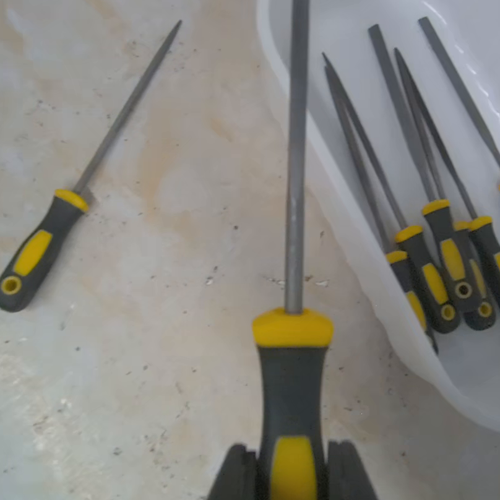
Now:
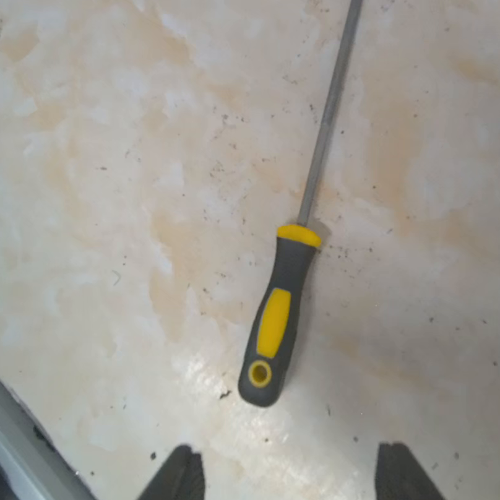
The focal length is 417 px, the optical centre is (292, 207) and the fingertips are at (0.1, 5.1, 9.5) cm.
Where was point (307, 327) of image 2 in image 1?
[63, 265]
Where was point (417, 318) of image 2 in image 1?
[143, 274]
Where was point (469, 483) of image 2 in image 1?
[148, 386]
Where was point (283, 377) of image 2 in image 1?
[32, 296]
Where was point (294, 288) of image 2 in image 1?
[56, 233]
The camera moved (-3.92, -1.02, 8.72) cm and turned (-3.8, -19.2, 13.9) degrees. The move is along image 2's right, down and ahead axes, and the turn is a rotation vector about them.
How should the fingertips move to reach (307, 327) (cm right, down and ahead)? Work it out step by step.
In image 1: (63, 265)
Lens distortion: small
Corrected for the turn = (63, 265) rotated by (3.8, 19.2, -13.9) degrees = (236, 264)
Parallax in x = 236 − 307 = -71 px
Pixels from centre = 236 − 292 = -56 px
Depth = (focal length × move right − pixels from centre × move ahead) / parallax = (417 × (-3.92) − (-56) × 8.72) / (-71) = (-1634.64 − (-488.32)) / (-71) = -1146.32 / (-71) = 16.1 cm
Right of the camera ≈ 0.6 cm
Down from the camera ≈ 4.3 cm
From the fingertips = (right, down, depth) − fingertips = (0.6, 4.3, 16.1) − (0.1, 5.1, 9.5) = (0.5, -0.8, 6.6) cm
Is that point where the fingertips would close? no
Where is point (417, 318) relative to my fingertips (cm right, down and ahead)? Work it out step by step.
In image 1: (143, 274)
Lens distortion: small
Corrected for the turn = (143, 274) rotated by (3.8, 19.2, -13.9) degrees = (304, 258)
Parallax in x = 304 − 417 = -113 px
Pixels from centre = 304 − 292 = 12 px
Depth = (focal length × move right − pixels from centre × move ahead) / parallax = (417 × (-3.92) − 12 × 8.72) / (-113) = (-1634.64 − 104.64) / (-113) = -1739.28 / (-113) = 15.4 cm
Right of the camera ≈ 4.6 cm
Down from the camera ≈ 3.8 cm
From the fingertips = (right, down, depth) − fingertips = (4.6, 3.8, 15.4) − (0.1, 5.1, 9.5) = (4.5, -1.3, 5.9) cm
Is that point where the fingertips would close? no
